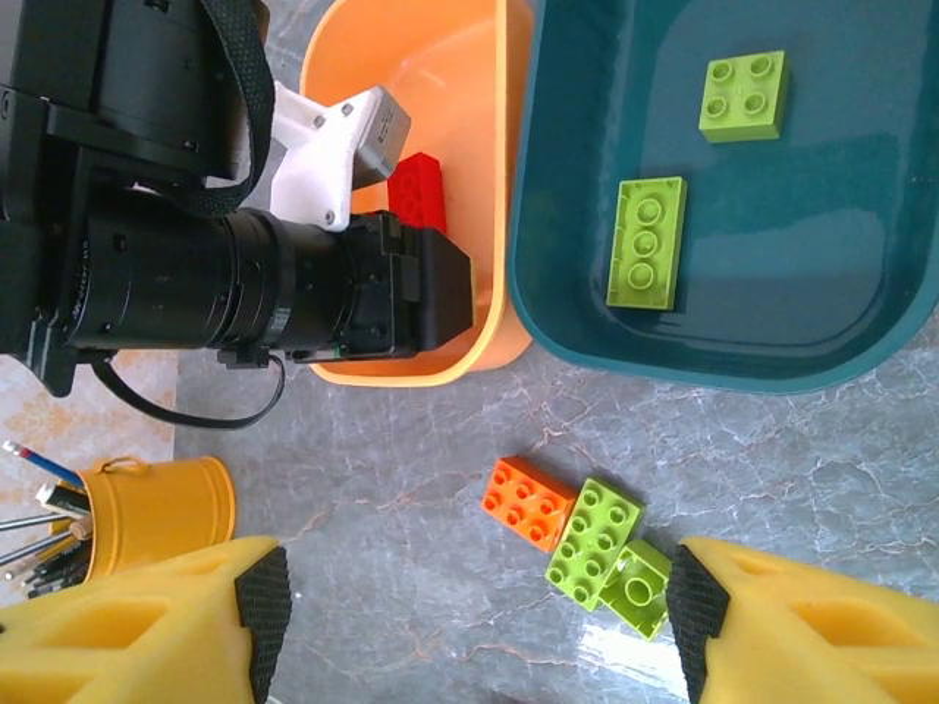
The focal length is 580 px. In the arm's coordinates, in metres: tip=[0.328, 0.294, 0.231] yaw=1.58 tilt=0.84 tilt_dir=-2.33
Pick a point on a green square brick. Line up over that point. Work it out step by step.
Green square brick: pixel (748, 87)
Going straight down, the gripper lands at: (771, 457)
Gap right in the image: about 0.004 m
Gap up in the image: about 0.163 m
Image right, in the arm's axes = (cos(yaw), sin(yaw)) = (cos(1.58), sin(1.58)) = (-0.009, 1.000)
Image up, in the arm's axes = (-sin(yaw), cos(yaw)) = (-1.000, -0.009)
Move = gap right * image right + gap up * image up = 0.004 * (-0.009, 1.000) + 0.163 * (-1.000, -0.009) = (-0.163, 0.003) m
Goal = tip + move = (0.328, 0.294) + (-0.163, 0.003) = (0.165, 0.297) m
Length of the move = sqrt((-0.163)^2 + 0.003^2) = 0.163 m
Lined up before moving (within 0.02 m)? 0.163 >= 0.02, so no
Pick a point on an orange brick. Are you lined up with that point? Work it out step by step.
Orange brick: pixel (525, 499)
Going straight down, the gripper lands at: (771, 457)
Gap right in the image: about -0.117 m
Gap up in the image: about -0.027 m
Image right, in the arm's axes = (cos(yaw), sin(yaw)) = (cos(1.58), sin(1.58)) = (-0.009, 1.000)
Image up, in the arm's axes = (-sin(yaw), cos(yaw)) = (-1.000, -0.009)
Move = gap right * image right + gap up * image up = -0.117 * (-0.009, 1.000) + (-0.027) * (-1.000, -0.009) = (0.028, -0.117) m
Goal = tip + move = (0.328, 0.294) + (0.028, -0.117) = (0.356, 0.177) m
Length of the move = sqrt(0.028^2 + (-0.117)^2) = 0.120 m
Lined up (within 0.02 m)? 0.120 >= 0.02, so no
